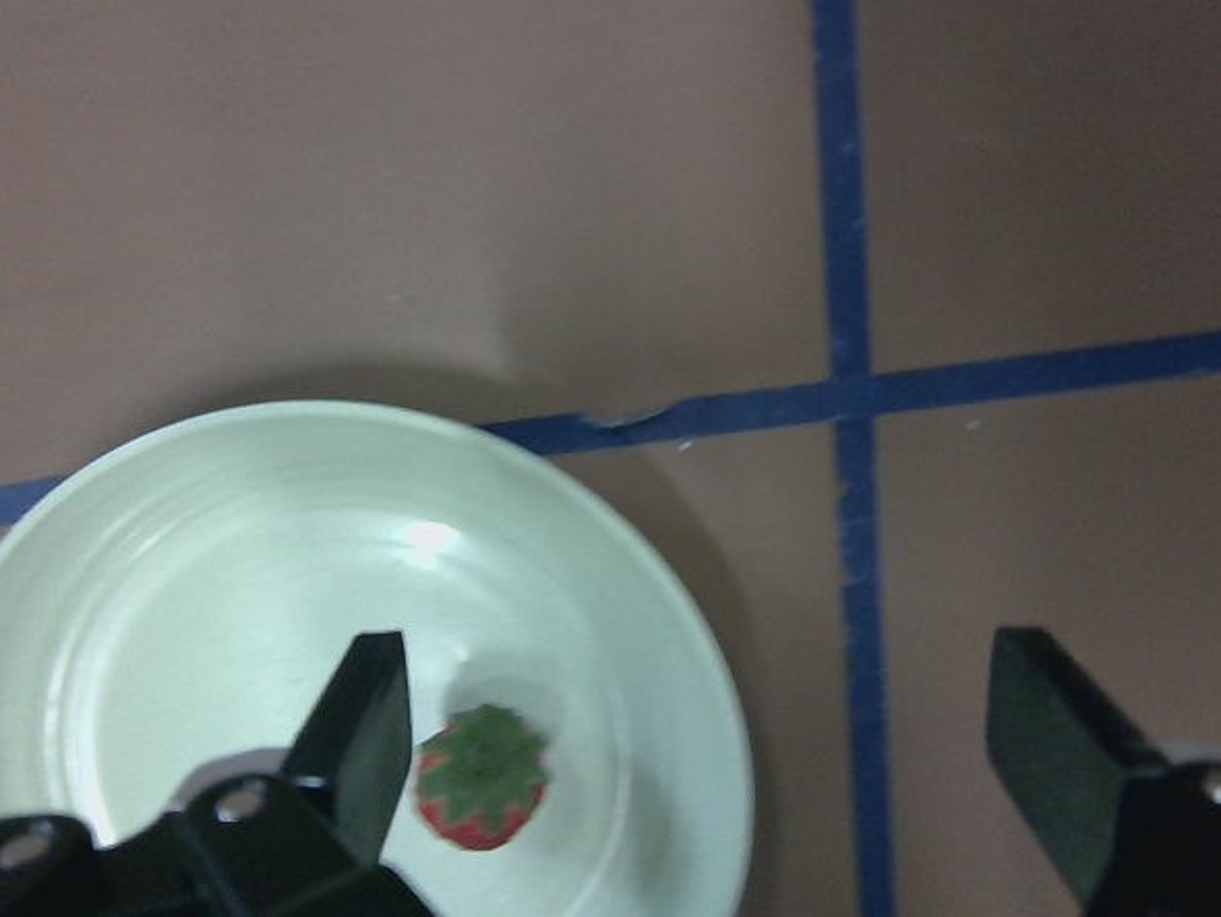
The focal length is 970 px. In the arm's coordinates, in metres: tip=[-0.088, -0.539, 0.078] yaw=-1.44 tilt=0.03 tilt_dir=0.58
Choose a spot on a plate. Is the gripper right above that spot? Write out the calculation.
Plate: at (162, 622)
Going straight down, the gripper lands at: (685, 518)
Offset right in the image ≈ -0.127 m
Offset up in the image ≈ -0.024 m
Image right, in the arm's axes = (cos(yaw), sin(yaw)) = (cos(-1.44), sin(-1.44)) = (0.130, -0.991)
Image up, in the arm's axes = (-sin(yaw), cos(yaw)) = (0.991, 0.130)
Move = offset right · image right + offset up · image up = -0.127 · (0.130, -0.991) + (-0.024) · (0.991, 0.130) = (-0.040, 0.123) m
Goal = tip + move = (-0.088, -0.539) + (-0.040, 0.123) = (-0.128, -0.416) m
Length of the move = √((-0.040)² + 0.123²) = 0.129 m
Lined up (within 0.02 m)? 0.129 ≥ 0.02, so no
